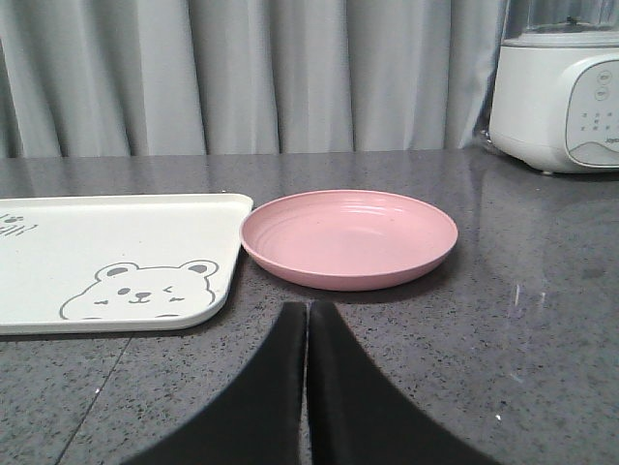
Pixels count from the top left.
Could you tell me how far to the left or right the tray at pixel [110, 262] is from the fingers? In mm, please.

174 to the left

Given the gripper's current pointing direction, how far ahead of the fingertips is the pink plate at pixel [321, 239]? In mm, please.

320

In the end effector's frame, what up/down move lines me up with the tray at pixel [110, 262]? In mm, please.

122 down

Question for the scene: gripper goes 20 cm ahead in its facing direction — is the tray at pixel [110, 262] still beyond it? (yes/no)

Yes

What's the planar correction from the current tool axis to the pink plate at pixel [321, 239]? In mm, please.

16 to the right, then 114 down

